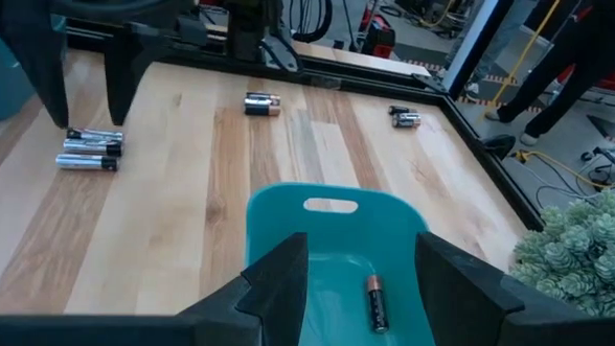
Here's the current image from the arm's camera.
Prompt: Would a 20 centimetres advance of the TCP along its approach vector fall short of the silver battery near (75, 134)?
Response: yes

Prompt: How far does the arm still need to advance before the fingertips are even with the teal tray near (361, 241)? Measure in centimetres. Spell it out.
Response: nineteen centimetres

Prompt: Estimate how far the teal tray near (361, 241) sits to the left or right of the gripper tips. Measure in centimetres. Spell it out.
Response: two centimetres right

